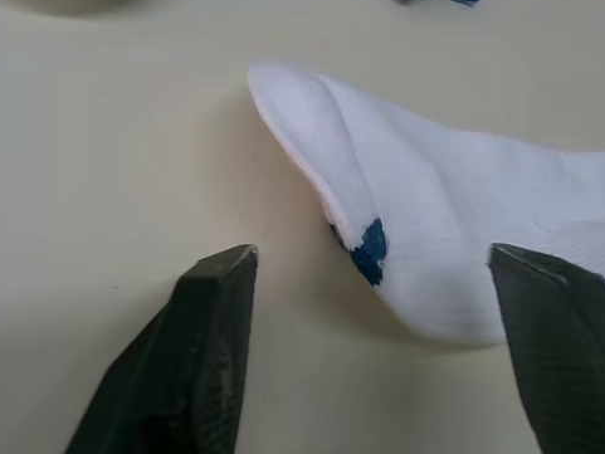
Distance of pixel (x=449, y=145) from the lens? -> The depth is 5.8 in.
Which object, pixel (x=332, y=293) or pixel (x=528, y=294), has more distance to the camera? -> Pixel (x=332, y=293) is more distant.
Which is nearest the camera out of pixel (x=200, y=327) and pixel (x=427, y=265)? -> pixel (x=200, y=327)
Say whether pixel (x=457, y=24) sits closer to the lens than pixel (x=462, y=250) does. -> no
